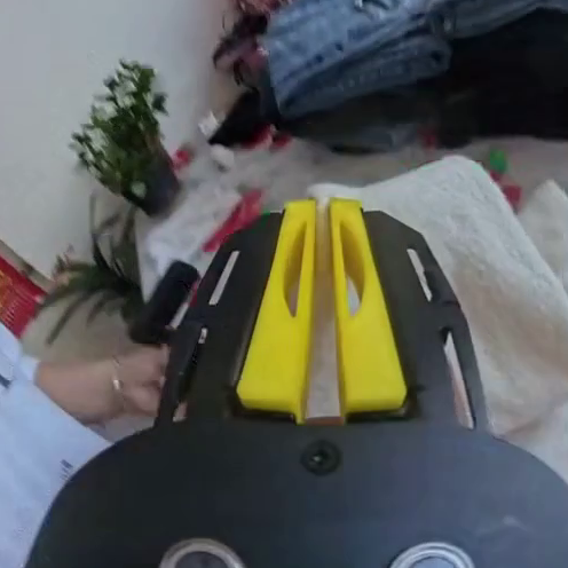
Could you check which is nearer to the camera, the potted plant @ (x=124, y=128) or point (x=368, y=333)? Point (x=368, y=333).
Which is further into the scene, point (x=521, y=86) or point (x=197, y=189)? Point (x=197, y=189).
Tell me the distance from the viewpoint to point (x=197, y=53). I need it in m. 1.091 meters.
